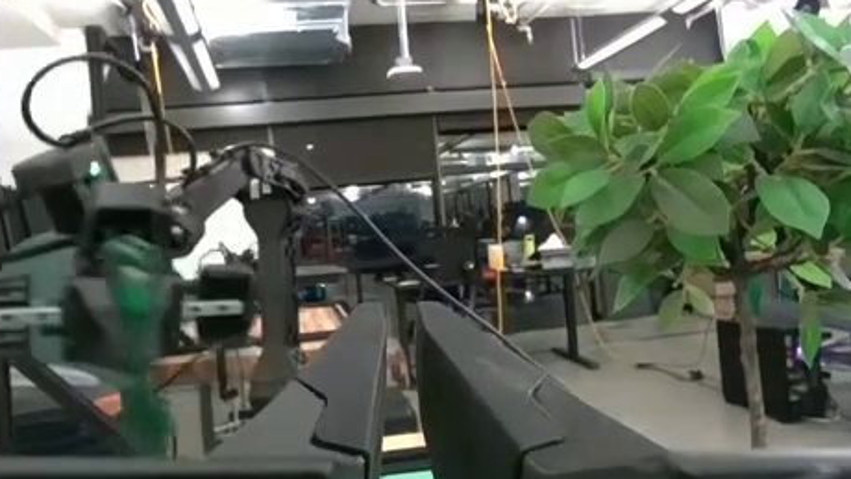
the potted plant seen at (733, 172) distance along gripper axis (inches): 8
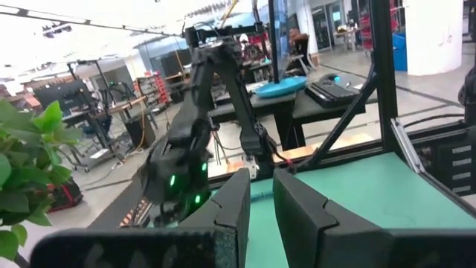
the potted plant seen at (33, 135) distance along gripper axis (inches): 6
